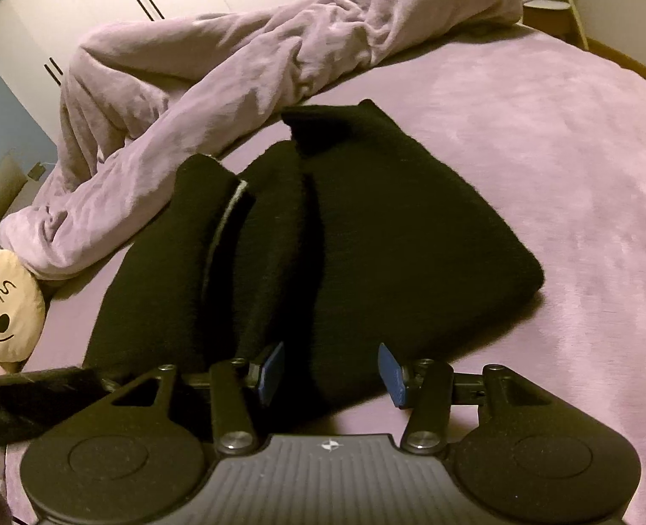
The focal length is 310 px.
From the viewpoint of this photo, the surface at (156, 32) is 473 mm away.
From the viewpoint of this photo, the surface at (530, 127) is 236 mm away.
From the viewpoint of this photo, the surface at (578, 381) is 117 mm away.
